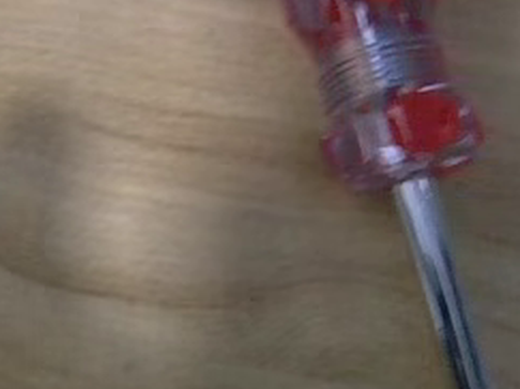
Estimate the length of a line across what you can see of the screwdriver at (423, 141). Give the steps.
Actual size ~ 2.1 cm
Opposite edges: (333, 168), (477, 126)
Size in the image = sqrt((477 - 333)**2 + (168 - 126)**2) = 150 px
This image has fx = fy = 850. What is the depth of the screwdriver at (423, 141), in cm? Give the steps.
Distance from the camera = focal length * actual size / size in the image = 850 * 2.1 / 150 = 11.9 cm
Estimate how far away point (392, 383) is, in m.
0.119
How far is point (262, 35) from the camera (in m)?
0.138
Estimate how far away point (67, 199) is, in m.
0.129
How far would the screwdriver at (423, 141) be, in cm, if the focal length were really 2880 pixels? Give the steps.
Distance from the camera = focal length * actual size / size in the image = 2880 * 2.1 / 150 = 40.3 cm
